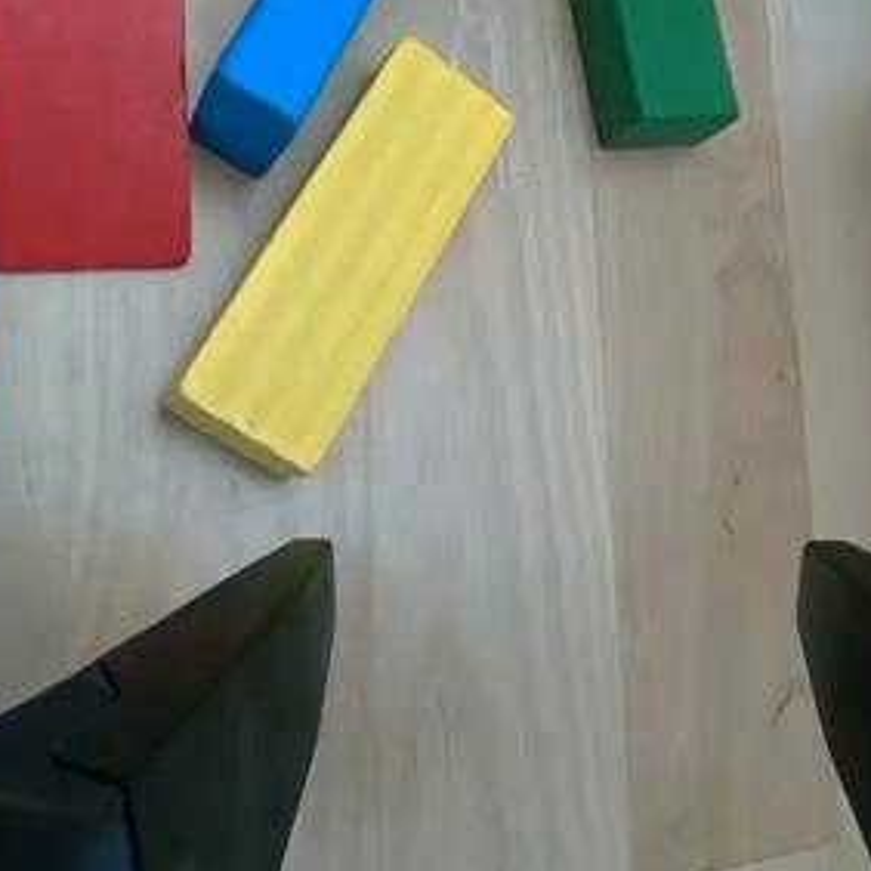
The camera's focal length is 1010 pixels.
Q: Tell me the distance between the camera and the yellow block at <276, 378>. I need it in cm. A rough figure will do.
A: 15 centimetres
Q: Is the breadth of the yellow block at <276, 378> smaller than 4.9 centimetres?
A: yes
